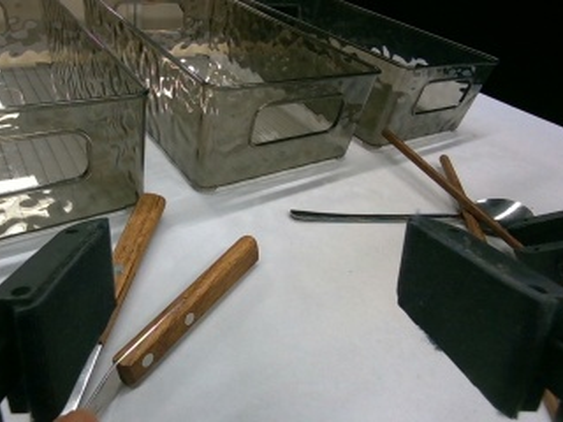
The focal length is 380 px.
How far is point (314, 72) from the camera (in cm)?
34.4
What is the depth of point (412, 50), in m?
0.443
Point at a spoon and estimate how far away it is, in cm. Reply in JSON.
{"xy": [507, 211], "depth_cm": 27.3}
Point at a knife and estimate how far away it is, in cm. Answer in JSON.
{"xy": [138, 357], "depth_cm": 15.5}
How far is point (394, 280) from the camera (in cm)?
23.0
